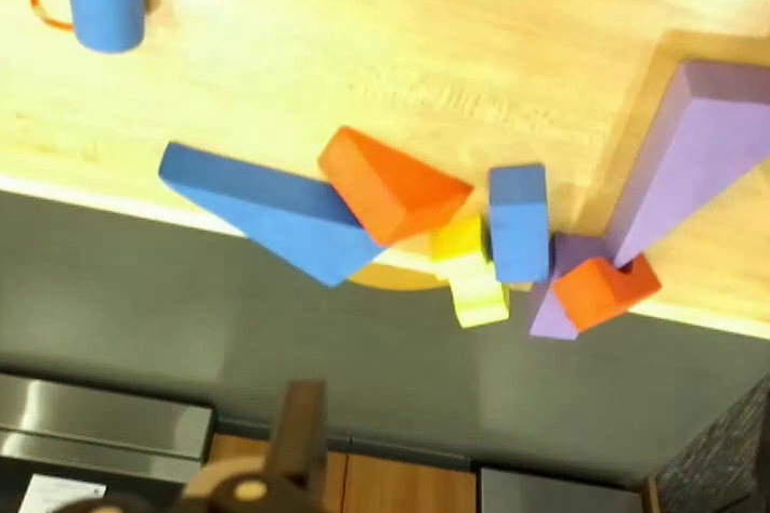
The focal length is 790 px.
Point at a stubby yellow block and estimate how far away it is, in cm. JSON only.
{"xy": [474, 289], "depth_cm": 56.2}
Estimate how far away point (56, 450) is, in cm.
241.5
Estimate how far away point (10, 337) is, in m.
2.344
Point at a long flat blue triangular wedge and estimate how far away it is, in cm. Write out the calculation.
Position in the image: (277, 211)
Opposite edges: (182, 144), (369, 262)
Size in the image = √((369 - 182)² + (262 - 144)²) = 221 px
Real size ≈ 14.6 cm
Depth = focal length × real size / size in the image = 790 × 14.6 / 221 = 52.2 cm
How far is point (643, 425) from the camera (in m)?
2.389
